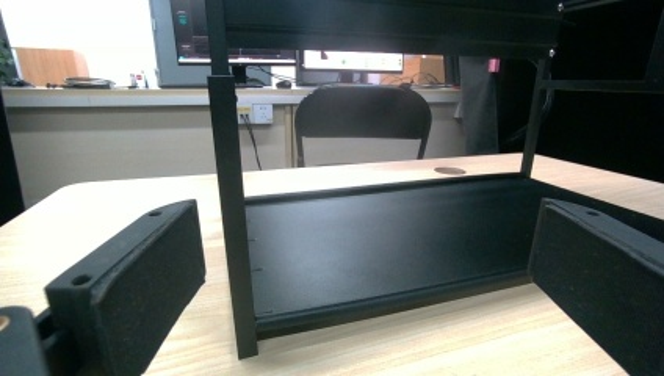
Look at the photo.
Operator: From where this photo was taken, how far away is pixel (104, 102)?
Robot: ~1.309 meters.
Operator: How far would I have to move to get from pixel (58, 204) to pixel (287, 345) in a straight line?
Robot: ~0.454 meters.
Operator: Pixel (287, 345) — depth?
Robot: ~0.226 meters.
